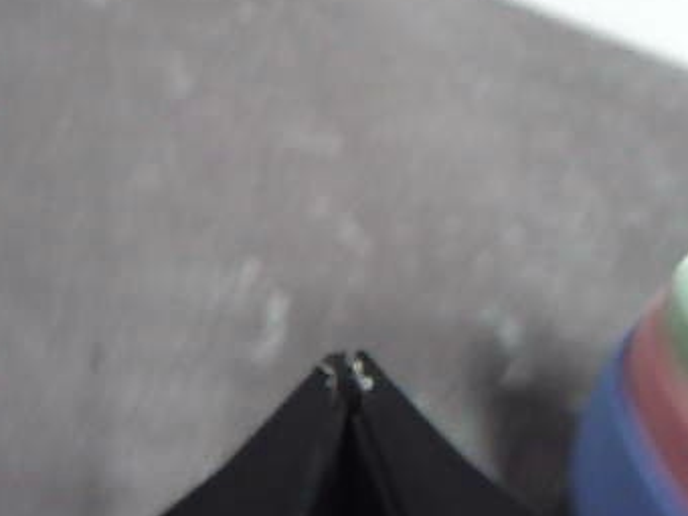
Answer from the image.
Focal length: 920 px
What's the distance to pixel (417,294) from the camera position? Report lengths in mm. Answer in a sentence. Relative to the camera, pixel (417,294) sits at a depth of 429 mm.
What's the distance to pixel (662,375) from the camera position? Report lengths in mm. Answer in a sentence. Relative to the camera, pixel (662,375) sits at a depth of 289 mm.
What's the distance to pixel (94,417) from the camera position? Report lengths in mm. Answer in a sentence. Relative to the camera, pixel (94,417) sits at a depth of 295 mm.
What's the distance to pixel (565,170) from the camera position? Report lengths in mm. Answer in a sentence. Relative to the camera, pixel (565,170) sits at a depth of 622 mm.
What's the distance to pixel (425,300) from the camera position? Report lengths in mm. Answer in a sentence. Relative to the camera, pixel (425,300) sits at a depth of 430 mm.
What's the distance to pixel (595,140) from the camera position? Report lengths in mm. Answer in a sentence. Relative to the camera, pixel (595,140) sits at a depth of 693 mm.
